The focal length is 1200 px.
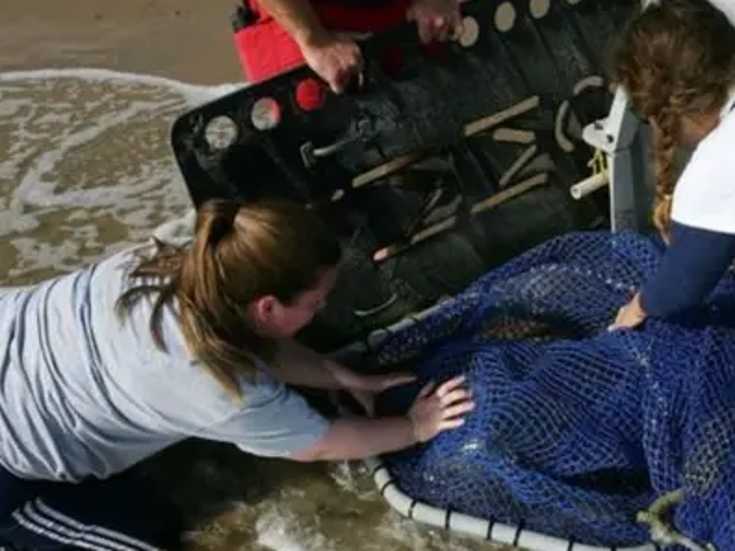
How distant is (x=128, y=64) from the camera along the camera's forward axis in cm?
631

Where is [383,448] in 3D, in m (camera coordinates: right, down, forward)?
(0.04, 0.45, 3.12)

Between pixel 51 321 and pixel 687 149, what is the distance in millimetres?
1646

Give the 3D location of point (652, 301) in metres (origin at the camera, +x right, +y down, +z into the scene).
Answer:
(0.67, 0.06, 2.81)

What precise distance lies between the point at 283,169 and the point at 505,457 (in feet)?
3.27

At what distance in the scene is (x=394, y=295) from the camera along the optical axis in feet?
12.0

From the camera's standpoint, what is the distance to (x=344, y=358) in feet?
11.4

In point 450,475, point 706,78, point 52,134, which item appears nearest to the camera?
point 706,78

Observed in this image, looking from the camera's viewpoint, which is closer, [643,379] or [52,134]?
[643,379]

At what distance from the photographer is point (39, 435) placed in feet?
9.83

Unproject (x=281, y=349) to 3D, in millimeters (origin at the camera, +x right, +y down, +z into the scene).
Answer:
(-226, 195, 3179)

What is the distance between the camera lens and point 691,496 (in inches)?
113

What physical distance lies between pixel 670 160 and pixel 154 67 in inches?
150

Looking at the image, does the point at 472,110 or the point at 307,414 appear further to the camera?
the point at 472,110

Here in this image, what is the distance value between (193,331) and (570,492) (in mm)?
1014

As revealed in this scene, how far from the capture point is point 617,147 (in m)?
3.51

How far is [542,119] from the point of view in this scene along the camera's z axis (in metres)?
3.71

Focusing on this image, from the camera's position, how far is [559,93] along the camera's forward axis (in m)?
3.71

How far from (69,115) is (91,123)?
7.1 inches

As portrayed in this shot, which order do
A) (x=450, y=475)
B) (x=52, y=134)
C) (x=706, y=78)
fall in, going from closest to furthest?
1. (x=706, y=78)
2. (x=450, y=475)
3. (x=52, y=134)

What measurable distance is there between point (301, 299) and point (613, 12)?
164 cm

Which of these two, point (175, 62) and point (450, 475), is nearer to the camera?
point (450, 475)

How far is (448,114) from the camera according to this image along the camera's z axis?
139 inches
